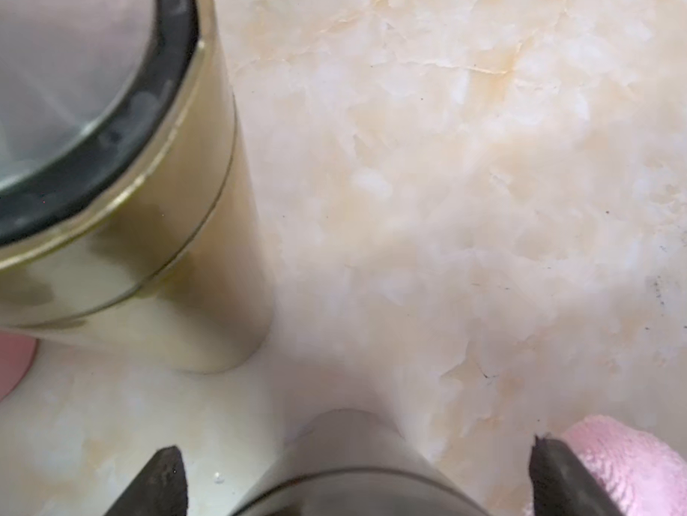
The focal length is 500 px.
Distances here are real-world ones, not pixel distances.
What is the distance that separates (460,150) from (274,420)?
0.182 metres

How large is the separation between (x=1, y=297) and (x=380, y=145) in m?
0.258

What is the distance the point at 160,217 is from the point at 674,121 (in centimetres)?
37.3

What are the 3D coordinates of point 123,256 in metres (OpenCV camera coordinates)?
(-0.031, 0.000, 0.071)

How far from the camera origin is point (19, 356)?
245mm

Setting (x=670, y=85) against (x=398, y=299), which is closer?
(x=398, y=299)

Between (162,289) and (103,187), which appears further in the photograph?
(162,289)

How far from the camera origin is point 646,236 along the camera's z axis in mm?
311

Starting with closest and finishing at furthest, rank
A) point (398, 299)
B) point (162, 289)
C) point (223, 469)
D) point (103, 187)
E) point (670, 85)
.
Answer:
1. point (103, 187)
2. point (162, 289)
3. point (223, 469)
4. point (398, 299)
5. point (670, 85)

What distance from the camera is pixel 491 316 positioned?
28.9cm

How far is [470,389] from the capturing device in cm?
27.9

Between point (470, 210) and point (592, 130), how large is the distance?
0.347ft

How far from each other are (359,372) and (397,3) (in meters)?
0.228

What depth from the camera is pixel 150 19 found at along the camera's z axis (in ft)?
0.209

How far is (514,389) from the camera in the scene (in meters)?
0.282

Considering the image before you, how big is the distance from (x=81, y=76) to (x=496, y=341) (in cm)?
26.3

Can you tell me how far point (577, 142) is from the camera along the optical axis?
1.053ft

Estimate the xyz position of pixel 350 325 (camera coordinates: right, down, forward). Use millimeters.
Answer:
(4, 33, 279)

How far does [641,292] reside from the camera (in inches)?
11.91

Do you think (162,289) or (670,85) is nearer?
(162,289)

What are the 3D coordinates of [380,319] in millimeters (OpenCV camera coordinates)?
(21, 30, 282)

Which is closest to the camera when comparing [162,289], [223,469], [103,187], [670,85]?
[103,187]

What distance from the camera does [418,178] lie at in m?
0.303
